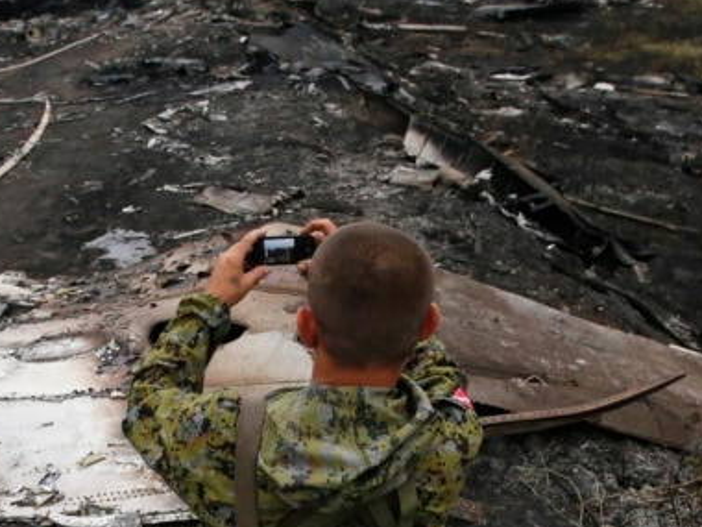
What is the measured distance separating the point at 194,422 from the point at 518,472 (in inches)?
109

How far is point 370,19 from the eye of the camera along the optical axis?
18.7 metres

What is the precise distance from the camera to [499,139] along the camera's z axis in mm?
10928

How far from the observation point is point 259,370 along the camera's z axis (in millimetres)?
3400

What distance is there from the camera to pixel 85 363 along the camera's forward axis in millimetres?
4720

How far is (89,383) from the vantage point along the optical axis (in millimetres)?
4529

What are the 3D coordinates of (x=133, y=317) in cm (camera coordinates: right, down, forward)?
(-125, 31, 523)

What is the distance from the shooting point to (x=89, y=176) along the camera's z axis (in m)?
8.28

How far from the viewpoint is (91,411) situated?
4.30 metres

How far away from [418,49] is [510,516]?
43.3 ft

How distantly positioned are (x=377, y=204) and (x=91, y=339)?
2.81 metres

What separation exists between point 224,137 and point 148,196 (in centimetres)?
153

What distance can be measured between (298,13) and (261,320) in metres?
12.5

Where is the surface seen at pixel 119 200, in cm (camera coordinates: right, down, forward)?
(-194, -51, 764)

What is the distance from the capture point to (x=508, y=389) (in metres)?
4.41

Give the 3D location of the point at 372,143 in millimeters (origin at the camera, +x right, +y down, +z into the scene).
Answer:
(115, -1064, 9070)

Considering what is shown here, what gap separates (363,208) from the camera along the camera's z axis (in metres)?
7.09
